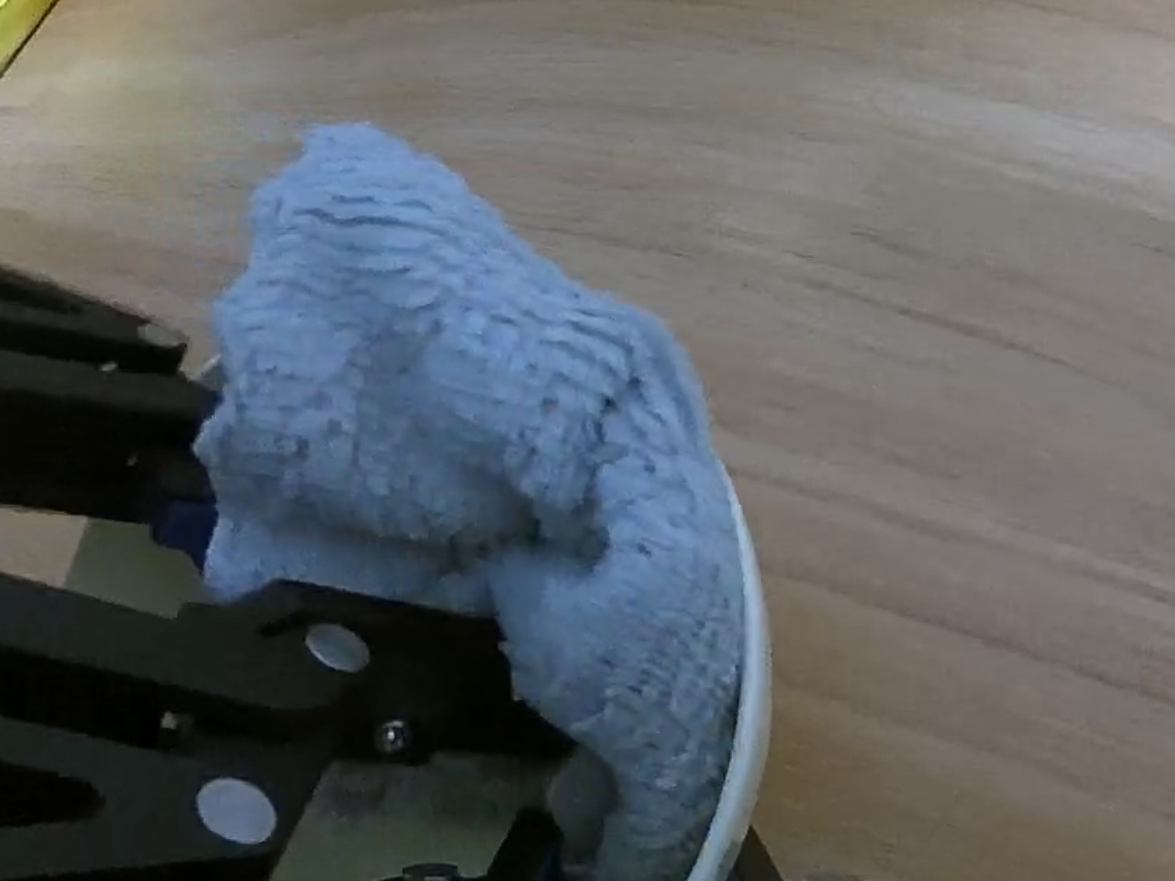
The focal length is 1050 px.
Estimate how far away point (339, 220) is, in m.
0.101
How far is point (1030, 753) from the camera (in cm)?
16.6
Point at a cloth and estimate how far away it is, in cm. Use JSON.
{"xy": [443, 424], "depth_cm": 10.4}
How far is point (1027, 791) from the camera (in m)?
0.165
